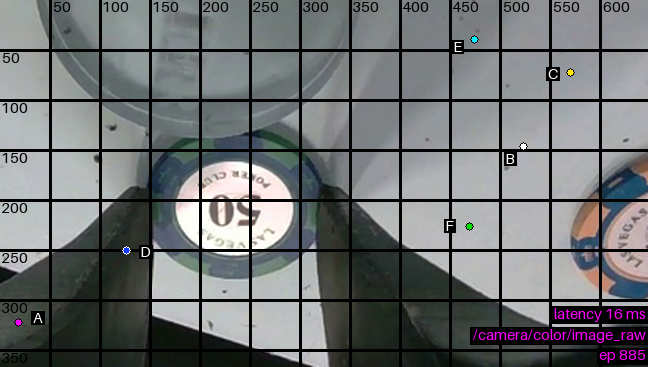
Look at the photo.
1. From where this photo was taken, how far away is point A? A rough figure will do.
The distance between the lens and point A is 7 centimetres.
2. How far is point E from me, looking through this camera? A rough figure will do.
The z-distance from the camera to point E is 13 centimetres.
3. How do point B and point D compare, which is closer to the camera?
Of point B and point D, the shallower in depth is point D.
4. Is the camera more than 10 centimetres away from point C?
Yes
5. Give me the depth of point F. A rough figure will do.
From where the picture was taken, point F is about 16 centimetres away.
